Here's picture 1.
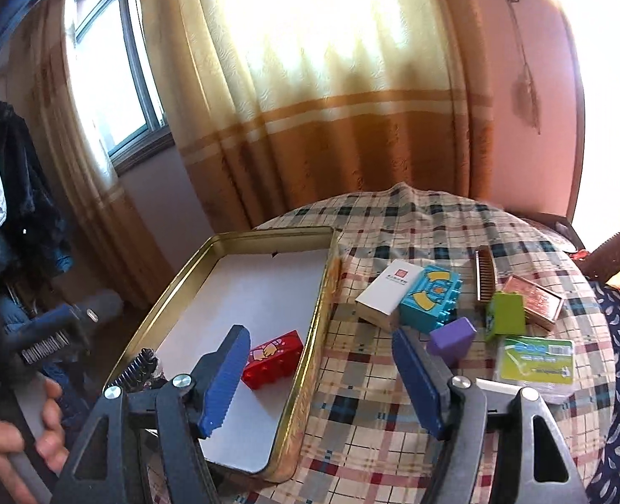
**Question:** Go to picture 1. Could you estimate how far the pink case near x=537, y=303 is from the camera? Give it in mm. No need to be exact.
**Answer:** 174

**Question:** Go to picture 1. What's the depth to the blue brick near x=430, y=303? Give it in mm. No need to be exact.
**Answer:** 209

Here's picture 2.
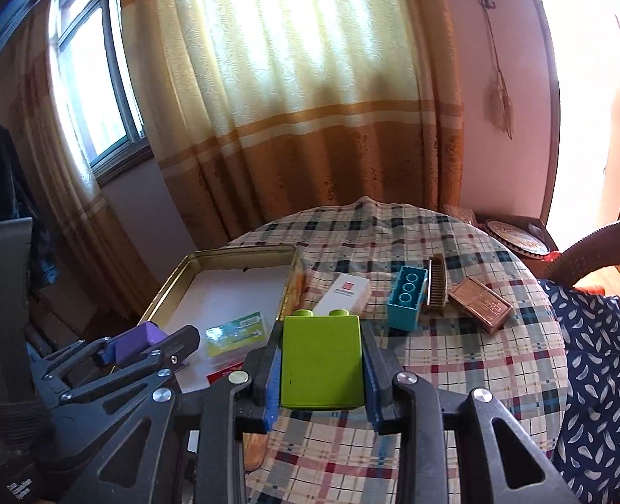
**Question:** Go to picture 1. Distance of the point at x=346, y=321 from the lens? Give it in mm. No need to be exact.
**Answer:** 257

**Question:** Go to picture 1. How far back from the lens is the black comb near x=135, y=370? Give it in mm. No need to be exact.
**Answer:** 184

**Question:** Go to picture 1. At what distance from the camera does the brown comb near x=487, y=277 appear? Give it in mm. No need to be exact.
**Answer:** 229

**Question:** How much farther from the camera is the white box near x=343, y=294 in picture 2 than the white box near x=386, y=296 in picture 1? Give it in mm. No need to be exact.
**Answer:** 55

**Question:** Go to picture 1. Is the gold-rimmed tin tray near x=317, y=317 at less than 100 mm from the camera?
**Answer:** No

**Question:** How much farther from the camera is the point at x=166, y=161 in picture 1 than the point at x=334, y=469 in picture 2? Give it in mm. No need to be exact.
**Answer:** 756

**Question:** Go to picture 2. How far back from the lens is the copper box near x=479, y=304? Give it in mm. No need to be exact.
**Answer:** 233

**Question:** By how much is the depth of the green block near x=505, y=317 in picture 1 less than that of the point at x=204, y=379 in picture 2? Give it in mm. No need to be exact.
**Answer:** 81

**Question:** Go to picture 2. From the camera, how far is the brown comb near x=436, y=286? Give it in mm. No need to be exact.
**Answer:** 279

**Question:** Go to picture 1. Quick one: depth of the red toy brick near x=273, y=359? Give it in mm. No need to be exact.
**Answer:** 194

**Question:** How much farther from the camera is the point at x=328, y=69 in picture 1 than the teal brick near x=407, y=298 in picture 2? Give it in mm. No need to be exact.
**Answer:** 276

